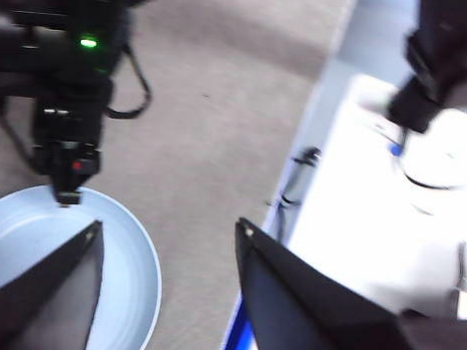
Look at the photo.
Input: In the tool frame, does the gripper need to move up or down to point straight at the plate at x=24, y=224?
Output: down
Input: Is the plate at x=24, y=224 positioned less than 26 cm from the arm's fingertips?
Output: no
